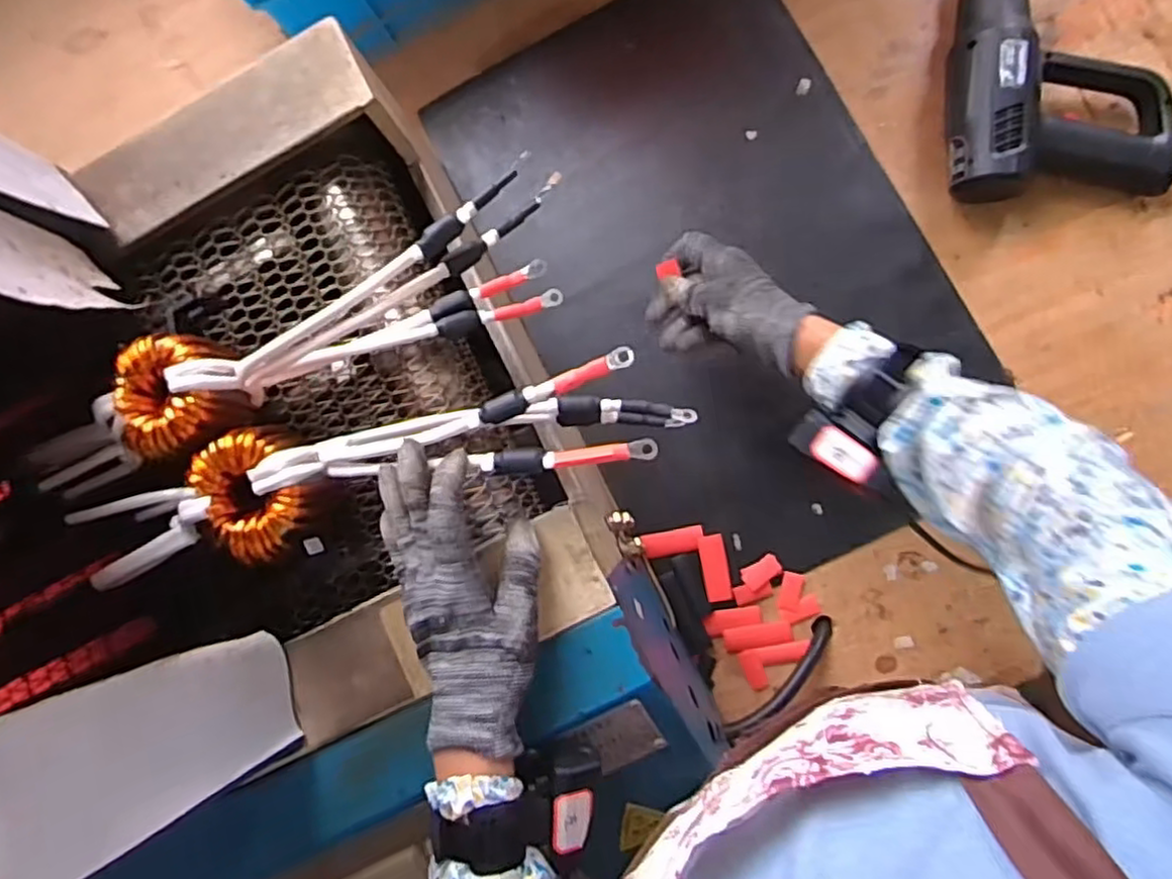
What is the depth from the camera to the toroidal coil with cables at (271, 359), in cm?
48.0
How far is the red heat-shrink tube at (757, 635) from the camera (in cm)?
64.0
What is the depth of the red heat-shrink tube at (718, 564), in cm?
64.5
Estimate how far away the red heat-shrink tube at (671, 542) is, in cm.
65.2
